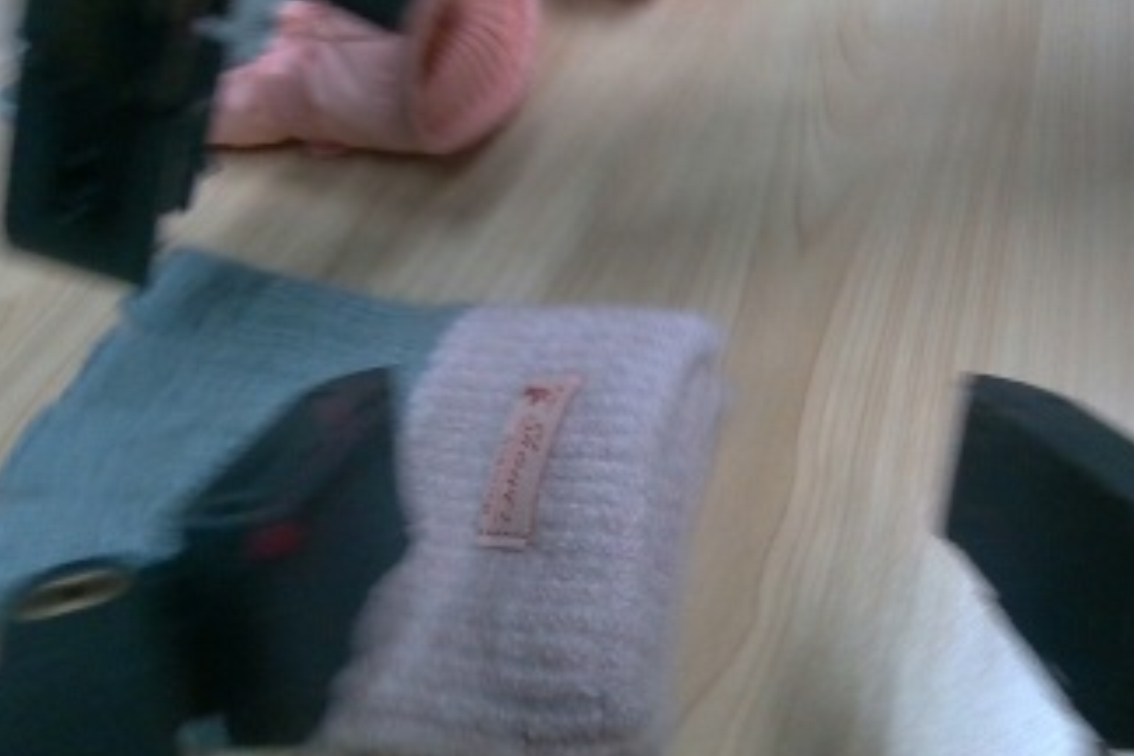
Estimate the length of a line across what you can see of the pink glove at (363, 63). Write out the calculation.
Real size ≈ 8.5 cm
Edges: (246, 63), (530, 63)
Size in the image = 530 - 246 = 284 px
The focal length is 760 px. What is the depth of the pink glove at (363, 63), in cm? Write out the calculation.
Distance from the camera = focal length * real size / size in the image = 760 * 8.5 / 284 = 22.7 cm
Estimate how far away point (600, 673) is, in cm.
11.7
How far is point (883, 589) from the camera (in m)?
0.135
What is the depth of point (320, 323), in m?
0.178
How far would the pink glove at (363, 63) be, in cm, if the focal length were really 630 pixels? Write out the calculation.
Distance from the camera = focal length * real size / size in the image = 630 * 8.5 / 284 = 18.9 cm
